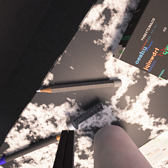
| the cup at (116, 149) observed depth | 6.2 inches. |
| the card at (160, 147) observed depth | 9.1 inches. |
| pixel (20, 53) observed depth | 36.4 inches. |
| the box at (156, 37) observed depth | 5.6 inches. |
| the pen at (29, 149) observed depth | 8.1 inches. |
